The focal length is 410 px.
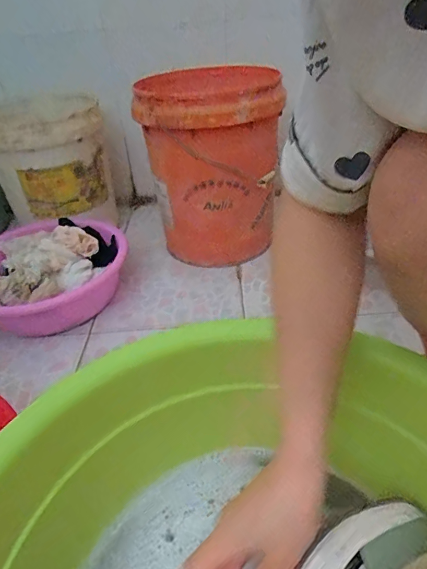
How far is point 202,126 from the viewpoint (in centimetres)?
73.0

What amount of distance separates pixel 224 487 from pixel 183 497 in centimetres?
4.8

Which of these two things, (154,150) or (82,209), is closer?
(154,150)

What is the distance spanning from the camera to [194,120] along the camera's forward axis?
72.4 centimetres

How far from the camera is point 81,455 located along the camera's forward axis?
0.40 meters

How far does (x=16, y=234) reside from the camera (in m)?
0.92

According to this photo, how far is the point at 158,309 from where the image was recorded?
0.83 meters

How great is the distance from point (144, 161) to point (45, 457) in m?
1.05

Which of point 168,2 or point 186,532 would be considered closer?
point 186,532

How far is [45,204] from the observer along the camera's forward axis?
0.92 meters

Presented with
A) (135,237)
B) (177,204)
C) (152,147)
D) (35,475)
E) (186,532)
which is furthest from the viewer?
(135,237)

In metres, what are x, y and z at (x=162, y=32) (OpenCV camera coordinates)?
(-0.124, -0.609, 0.981)

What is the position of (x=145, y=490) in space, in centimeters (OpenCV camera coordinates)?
(-7.8, 23.7, 46.6)

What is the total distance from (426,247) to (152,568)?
391 mm

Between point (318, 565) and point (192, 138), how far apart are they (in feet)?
2.11

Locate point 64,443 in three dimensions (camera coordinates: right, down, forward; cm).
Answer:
(-14.2, 15.2, 38.7)

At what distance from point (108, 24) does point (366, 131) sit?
1022 millimetres

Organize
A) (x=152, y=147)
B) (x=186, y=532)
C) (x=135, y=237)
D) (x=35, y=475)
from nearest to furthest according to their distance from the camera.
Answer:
(x=35, y=475) < (x=186, y=532) < (x=152, y=147) < (x=135, y=237)

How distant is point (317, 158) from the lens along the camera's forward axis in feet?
0.97

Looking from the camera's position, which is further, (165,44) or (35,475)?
(165,44)

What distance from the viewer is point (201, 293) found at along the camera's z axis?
0.87 m

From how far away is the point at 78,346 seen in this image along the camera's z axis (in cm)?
76.1

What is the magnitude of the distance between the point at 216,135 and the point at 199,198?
12.7 cm
